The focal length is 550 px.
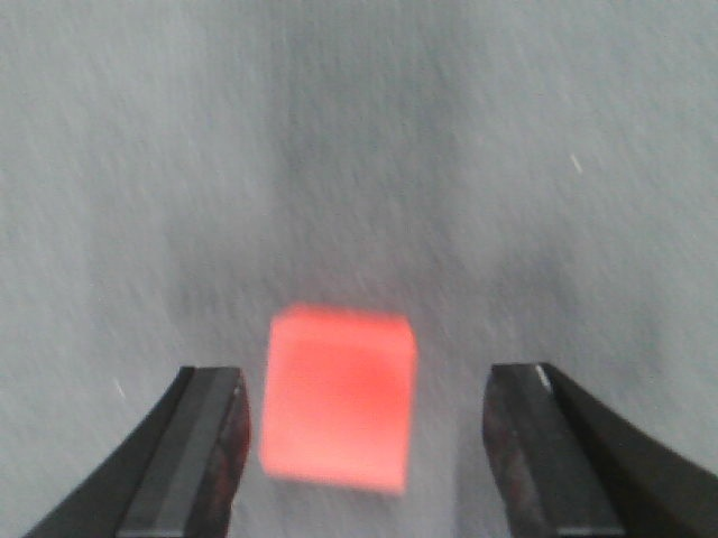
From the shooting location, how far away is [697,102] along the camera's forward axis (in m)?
0.164

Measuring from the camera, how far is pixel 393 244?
0.168 meters

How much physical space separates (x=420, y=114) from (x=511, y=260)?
52 mm

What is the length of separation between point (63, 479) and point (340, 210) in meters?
0.119

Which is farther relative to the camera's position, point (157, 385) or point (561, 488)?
point (157, 385)

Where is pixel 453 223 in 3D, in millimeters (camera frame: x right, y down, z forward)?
(29, -8, 167)

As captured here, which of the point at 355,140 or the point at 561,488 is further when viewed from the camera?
the point at 355,140

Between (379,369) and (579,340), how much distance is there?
0.227 feet

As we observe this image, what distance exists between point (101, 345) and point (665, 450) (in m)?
0.152

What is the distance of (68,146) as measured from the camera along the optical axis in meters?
0.170

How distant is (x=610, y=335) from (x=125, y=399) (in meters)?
0.148

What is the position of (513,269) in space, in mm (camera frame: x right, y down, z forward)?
(46, 6, 167)

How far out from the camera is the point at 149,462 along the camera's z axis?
0.286ft

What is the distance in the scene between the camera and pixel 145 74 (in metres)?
0.169

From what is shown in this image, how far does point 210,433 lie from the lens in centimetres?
9.4

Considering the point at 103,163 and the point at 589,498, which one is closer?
the point at 589,498

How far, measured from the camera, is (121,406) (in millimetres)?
171

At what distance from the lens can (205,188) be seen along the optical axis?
169 mm

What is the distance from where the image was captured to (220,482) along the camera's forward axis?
0.095 metres

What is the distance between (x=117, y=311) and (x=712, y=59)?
0.193 metres

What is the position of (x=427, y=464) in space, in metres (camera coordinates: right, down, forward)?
(0.021, 0.065, 0.168)
